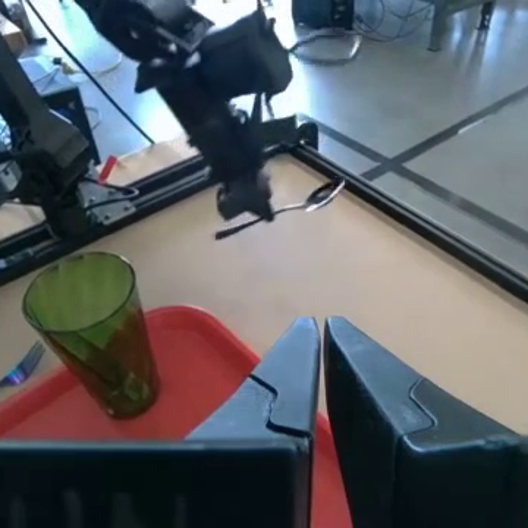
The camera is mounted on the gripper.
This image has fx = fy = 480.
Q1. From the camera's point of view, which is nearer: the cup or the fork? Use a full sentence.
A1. Between the cup and the fork, the one that comes first in depth is the cup.

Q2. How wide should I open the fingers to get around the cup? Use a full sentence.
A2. The true width of the cup is 81 mm.

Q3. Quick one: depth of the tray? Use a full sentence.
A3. The tray sits 508 mm from the camera.

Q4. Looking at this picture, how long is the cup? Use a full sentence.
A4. The longest side of the cup is approximately 158 mm.

